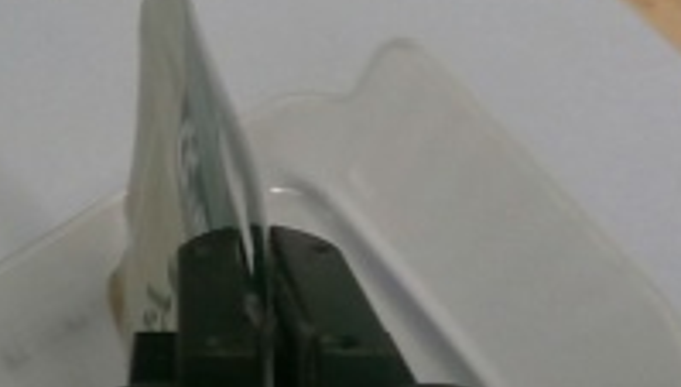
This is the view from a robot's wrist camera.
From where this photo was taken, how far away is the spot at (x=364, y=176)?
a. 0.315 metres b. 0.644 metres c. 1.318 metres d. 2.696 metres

a. 0.315 metres

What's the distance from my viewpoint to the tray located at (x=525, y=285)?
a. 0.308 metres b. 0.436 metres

a. 0.308 metres

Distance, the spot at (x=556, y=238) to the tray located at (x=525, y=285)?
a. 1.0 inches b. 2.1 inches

a. 1.0 inches

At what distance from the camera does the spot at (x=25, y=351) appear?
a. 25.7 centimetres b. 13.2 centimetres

a. 25.7 centimetres

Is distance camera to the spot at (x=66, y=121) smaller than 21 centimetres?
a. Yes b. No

b. No

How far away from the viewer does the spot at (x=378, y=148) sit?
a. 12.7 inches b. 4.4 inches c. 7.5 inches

a. 12.7 inches

